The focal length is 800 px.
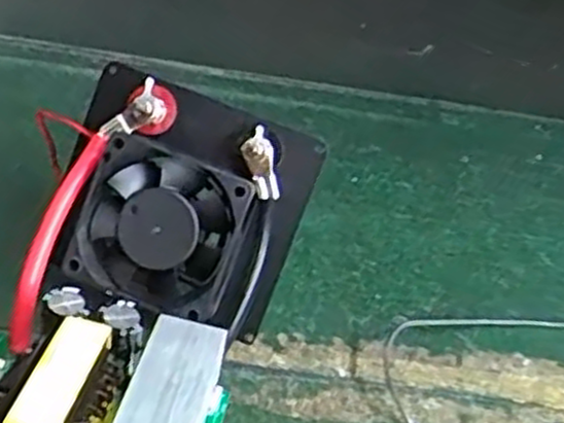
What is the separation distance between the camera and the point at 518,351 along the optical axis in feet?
1.195

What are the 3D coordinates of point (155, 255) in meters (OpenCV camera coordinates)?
(-0.048, 0.017, 0.302)

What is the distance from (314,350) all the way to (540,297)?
0.125 metres

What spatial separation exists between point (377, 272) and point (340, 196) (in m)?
0.065

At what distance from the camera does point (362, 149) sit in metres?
0.495

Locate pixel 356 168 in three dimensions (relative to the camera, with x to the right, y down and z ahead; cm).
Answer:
(4.4, -2.6, 47.7)

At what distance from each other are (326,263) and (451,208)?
9.9cm

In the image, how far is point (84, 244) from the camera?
0.306 meters

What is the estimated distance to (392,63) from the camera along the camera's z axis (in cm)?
68.9

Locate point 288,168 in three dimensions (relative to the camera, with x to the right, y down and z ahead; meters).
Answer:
(0.003, -0.017, 0.316)

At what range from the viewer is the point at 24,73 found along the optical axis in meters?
0.513

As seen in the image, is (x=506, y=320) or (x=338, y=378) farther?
(x=506, y=320)

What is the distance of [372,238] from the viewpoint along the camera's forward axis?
0.419 meters

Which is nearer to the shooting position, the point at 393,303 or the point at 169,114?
the point at 169,114

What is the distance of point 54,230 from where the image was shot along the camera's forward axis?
1.019ft

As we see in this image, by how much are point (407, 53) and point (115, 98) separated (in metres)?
0.405

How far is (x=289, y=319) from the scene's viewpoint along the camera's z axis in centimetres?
35.9

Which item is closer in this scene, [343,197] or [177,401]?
[177,401]

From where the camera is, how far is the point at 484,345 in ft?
1.193

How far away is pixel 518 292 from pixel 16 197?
0.834 feet

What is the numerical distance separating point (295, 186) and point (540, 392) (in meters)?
0.140

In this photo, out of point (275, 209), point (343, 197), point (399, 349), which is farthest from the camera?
point (343, 197)

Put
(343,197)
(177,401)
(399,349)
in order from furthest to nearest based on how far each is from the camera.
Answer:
(343,197), (399,349), (177,401)
